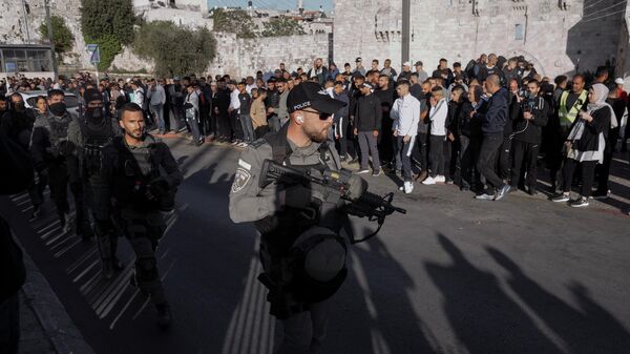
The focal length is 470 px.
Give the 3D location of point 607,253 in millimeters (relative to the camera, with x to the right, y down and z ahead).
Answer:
(3396, 890, 5434)

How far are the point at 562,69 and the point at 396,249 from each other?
92.9 feet

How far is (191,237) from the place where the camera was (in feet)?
20.8

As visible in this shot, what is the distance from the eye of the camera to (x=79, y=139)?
582 centimetres

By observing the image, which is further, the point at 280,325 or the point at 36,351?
the point at 280,325

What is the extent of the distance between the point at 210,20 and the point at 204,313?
55.5 metres

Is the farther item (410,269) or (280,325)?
(410,269)

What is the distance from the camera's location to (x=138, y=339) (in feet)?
13.0

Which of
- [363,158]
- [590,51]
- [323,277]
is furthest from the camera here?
[590,51]

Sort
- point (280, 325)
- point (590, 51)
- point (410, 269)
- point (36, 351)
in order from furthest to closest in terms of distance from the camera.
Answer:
1. point (590, 51)
2. point (410, 269)
3. point (280, 325)
4. point (36, 351)

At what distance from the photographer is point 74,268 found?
18.0 feet

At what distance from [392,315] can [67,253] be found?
424 centimetres

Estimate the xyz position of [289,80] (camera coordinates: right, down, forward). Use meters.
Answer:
(-0.69, -2.58, 12.48)

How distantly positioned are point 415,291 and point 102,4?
53606 millimetres

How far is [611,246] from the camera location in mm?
5645

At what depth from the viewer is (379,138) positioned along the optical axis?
10.4 meters

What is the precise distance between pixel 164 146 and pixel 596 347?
4.07 meters

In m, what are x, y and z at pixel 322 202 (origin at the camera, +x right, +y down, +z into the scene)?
(0.05, 0.15, 2.78)

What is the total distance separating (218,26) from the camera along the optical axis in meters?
49.2

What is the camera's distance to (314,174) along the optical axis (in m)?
2.79

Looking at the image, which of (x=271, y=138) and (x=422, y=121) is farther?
(x=422, y=121)

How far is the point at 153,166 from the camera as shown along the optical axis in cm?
431

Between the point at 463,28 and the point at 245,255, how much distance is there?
30156 millimetres
